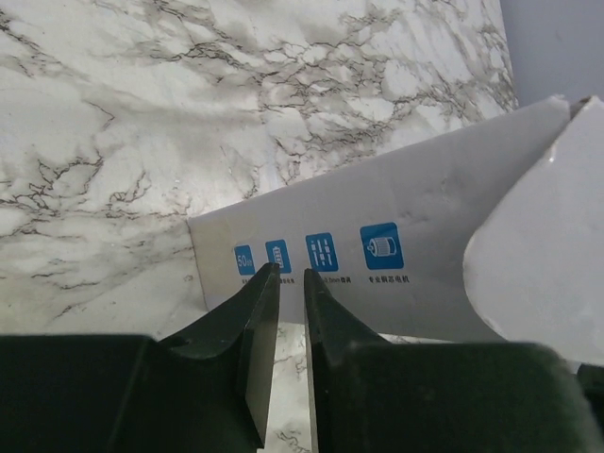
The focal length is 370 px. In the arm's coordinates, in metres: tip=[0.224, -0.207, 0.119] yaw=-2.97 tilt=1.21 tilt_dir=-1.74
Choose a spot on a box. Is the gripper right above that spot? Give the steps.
Box: pixel (384, 224)
Where the gripper would land: (288, 277)
Error right in the image ≈ 0.003 m
Error up in the image ≈ 0.015 m
Image right, in the arm's axes = (cos(yaw), sin(yaw)) = (cos(-2.97), sin(-2.97)) = (-0.985, -0.171)
Image up, in the arm's axes = (-sin(yaw), cos(yaw)) = (0.171, -0.985)
Move = error right × image right + error up × image up = 0.003 × (-0.985, -0.171) + 0.015 × (0.171, -0.985) = (0.000, -0.015) m
Goal = tip + move = (0.224, -0.207) + (0.000, -0.015) = (0.224, -0.222) m
Length of the move = √(0.000² + (-0.015)²) = 0.015 m
Lined up (within 0.02 m)? 0.015 < 0.02, so yes
